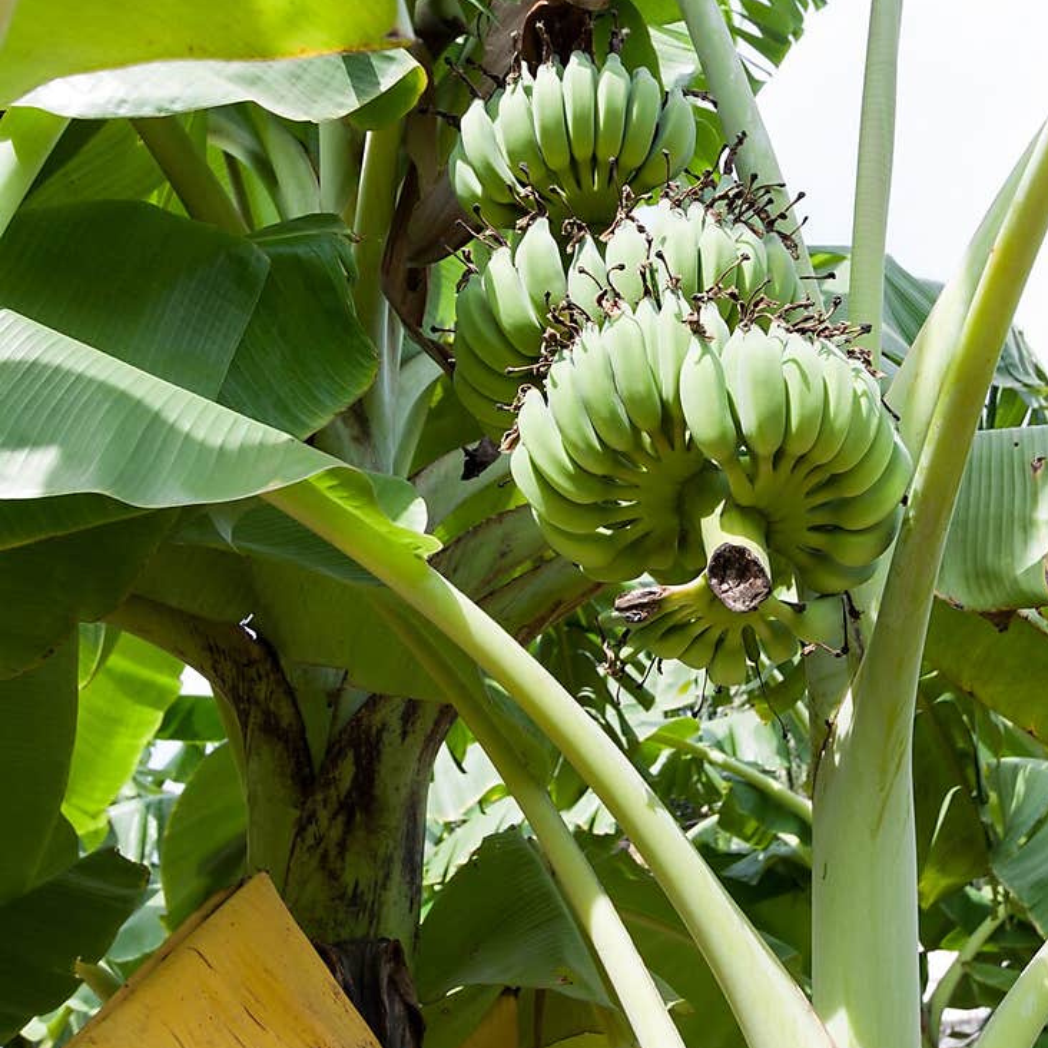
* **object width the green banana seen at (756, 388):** 0.04 metres
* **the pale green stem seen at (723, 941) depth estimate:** 1.72 metres
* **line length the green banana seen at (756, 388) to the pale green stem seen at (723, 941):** 0.47 metres
